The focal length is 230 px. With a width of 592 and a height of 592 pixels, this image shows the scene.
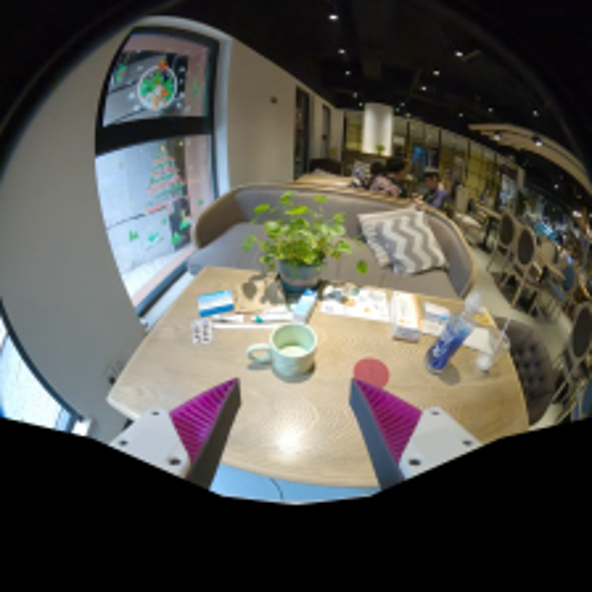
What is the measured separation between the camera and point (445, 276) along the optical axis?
4.242 feet

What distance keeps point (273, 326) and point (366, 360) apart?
265 millimetres

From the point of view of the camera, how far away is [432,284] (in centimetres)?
122.5

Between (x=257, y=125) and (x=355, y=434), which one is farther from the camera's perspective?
(x=257, y=125)

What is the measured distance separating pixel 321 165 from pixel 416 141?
312.6 centimetres

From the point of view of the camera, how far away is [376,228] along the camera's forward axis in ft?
4.57

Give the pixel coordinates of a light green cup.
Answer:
[292,352]

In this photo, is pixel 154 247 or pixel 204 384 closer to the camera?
pixel 204 384

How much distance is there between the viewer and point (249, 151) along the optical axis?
195.7cm

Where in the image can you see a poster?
[151,91]

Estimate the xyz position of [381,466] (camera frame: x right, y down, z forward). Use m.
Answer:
(0.036, 0.073, 0.072)

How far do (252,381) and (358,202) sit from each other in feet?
4.71

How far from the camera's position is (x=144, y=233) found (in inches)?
44.98

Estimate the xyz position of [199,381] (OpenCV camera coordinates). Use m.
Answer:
(-0.228, 0.203, 0.476)

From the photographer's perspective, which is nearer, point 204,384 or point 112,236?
point 204,384

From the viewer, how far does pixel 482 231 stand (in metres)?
3.42

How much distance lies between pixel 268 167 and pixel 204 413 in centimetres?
288.8

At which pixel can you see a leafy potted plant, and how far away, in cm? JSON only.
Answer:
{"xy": [299, 244], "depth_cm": 62.8}

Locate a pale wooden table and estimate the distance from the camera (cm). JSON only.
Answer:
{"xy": [318, 437], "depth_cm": 39.1}

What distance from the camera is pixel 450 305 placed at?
0.73 meters

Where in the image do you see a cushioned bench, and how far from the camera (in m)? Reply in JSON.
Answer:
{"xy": [342, 265], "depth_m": 1.340}

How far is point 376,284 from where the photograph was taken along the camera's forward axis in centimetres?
122.7
